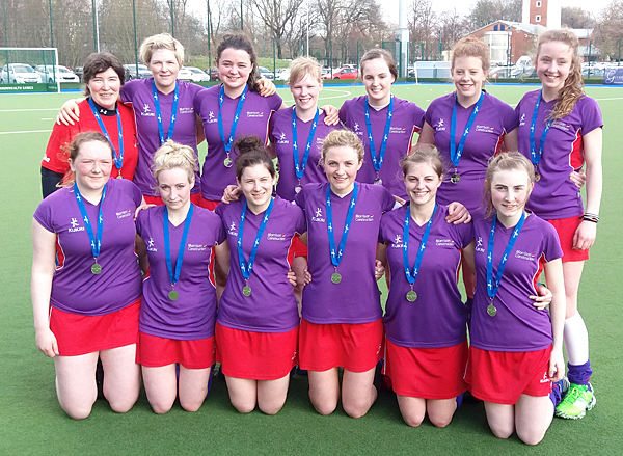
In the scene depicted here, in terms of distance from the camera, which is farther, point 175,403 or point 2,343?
point 2,343

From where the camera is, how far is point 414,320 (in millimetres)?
3518

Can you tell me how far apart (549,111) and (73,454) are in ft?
10.5

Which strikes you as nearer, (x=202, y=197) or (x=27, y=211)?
(x=202, y=197)

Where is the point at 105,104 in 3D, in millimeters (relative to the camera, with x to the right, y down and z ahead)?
(-1416, -849, 4363)

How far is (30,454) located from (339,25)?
65821 millimetres

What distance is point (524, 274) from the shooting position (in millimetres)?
3271

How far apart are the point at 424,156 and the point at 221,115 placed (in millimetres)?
1623

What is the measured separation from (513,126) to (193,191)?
226cm

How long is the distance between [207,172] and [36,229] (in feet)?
4.40

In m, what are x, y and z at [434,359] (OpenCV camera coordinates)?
(0.68, 0.73, 3.52)

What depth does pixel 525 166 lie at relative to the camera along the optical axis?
331 cm

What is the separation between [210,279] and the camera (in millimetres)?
3852

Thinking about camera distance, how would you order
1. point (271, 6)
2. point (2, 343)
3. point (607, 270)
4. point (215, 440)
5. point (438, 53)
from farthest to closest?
point (271, 6) > point (438, 53) > point (607, 270) > point (2, 343) > point (215, 440)

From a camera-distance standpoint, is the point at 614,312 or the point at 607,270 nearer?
the point at 614,312

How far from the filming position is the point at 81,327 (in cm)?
360

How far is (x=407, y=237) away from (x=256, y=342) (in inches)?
40.9

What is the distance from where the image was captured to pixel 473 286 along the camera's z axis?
3.99 meters

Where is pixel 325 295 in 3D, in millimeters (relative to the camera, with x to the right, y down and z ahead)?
(79, 380, 3578)

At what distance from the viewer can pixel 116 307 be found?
365cm

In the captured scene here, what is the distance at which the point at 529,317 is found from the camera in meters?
3.29

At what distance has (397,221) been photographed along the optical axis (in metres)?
3.55

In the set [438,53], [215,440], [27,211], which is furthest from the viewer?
[438,53]
